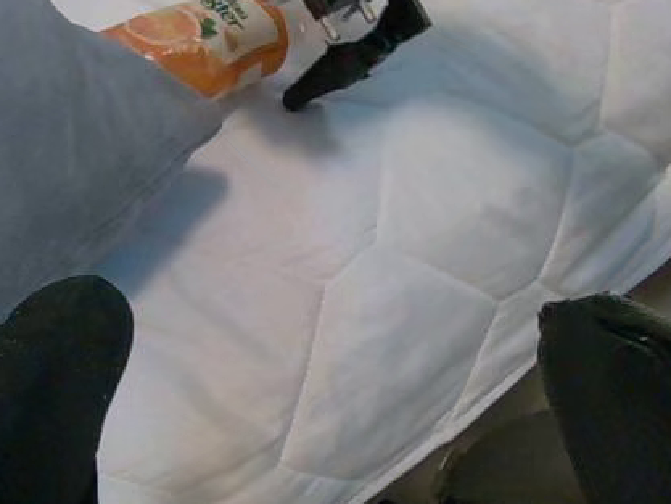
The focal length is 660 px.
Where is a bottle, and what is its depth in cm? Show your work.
Pixel: (203, 36)
Edges: (185, 3), (221, 95)
Size in the image = √((221 - 185)² + (95 - 3)²) = 99 px
True size ≈ 4.3 cm
Depth = focal length · true size / size in the image = 660 · 4.3 / 99 = 28.7 cm
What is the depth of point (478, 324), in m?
0.351
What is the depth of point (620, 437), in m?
0.078
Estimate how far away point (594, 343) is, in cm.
8.5
